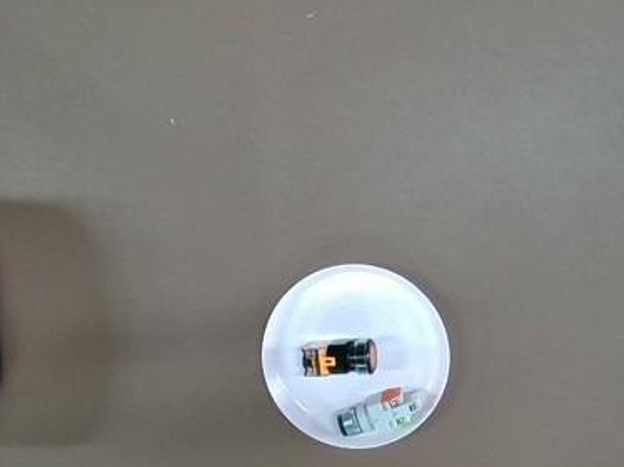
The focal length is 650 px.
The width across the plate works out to 0.185m.
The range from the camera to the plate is 0.641m.
